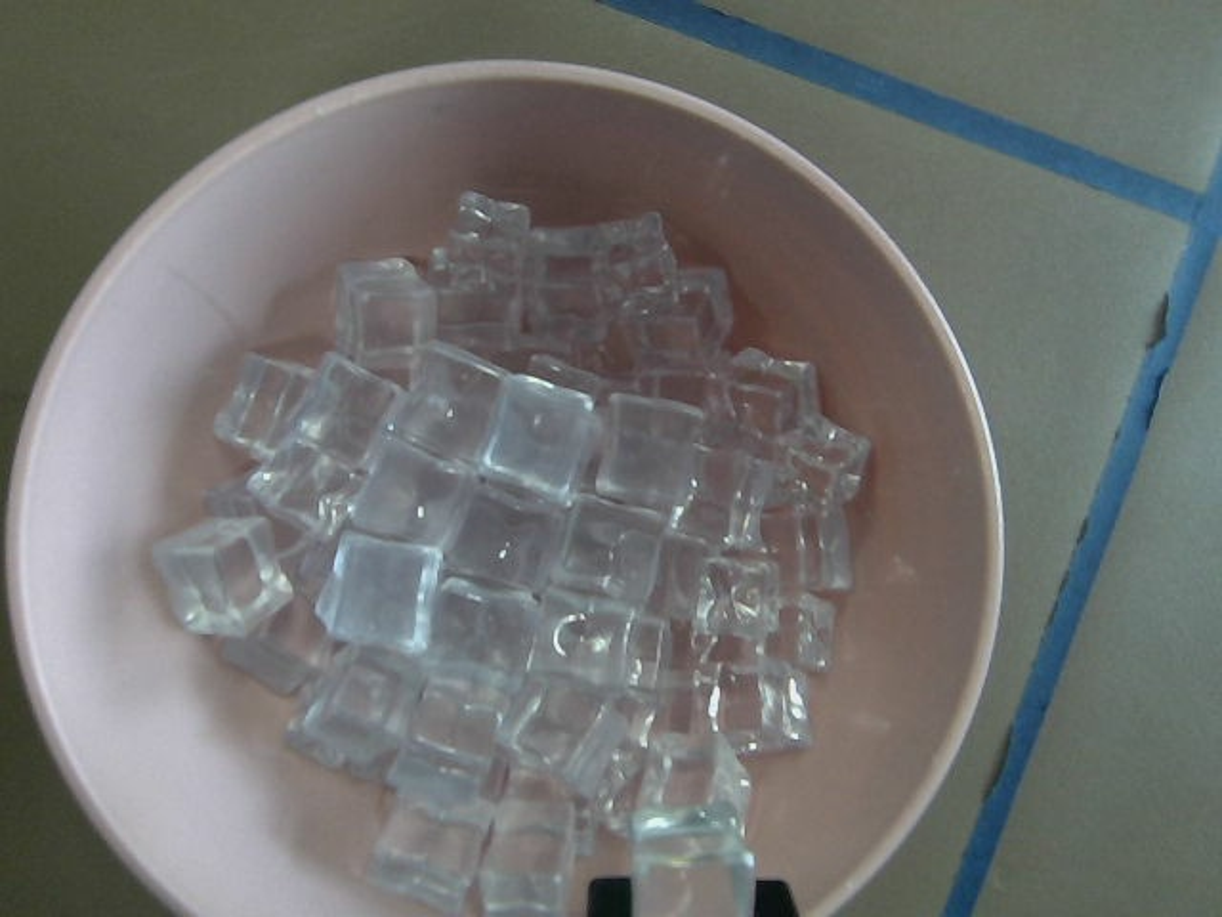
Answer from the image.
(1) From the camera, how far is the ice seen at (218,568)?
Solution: 0.208 m
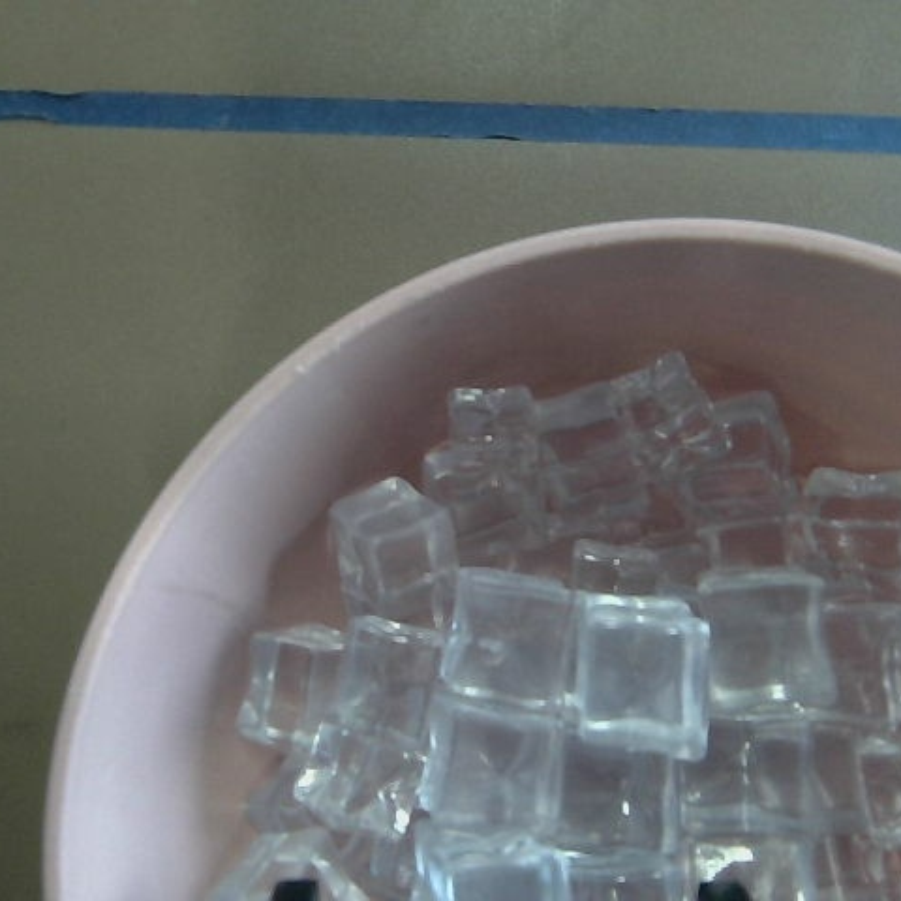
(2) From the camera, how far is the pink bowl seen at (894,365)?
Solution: 0.159 m
